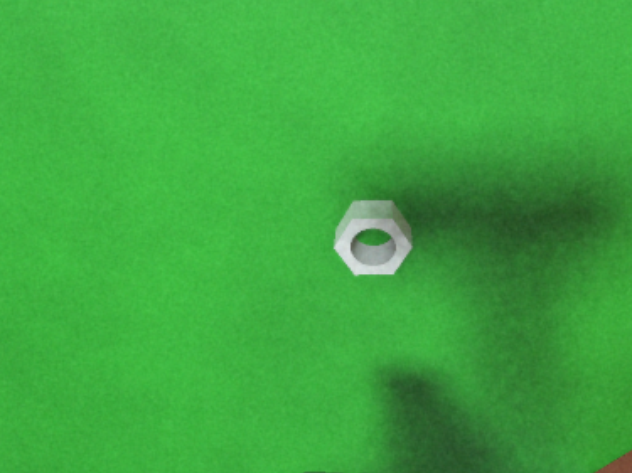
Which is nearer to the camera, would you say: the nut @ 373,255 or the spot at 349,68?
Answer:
the spot at 349,68
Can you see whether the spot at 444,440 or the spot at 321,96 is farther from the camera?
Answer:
the spot at 444,440
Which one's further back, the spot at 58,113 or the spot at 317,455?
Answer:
the spot at 317,455
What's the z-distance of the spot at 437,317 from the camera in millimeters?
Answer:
approx. 209 mm
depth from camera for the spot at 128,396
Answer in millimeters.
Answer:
approx. 242 mm
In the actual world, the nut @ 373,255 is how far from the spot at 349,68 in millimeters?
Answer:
approx. 56 mm
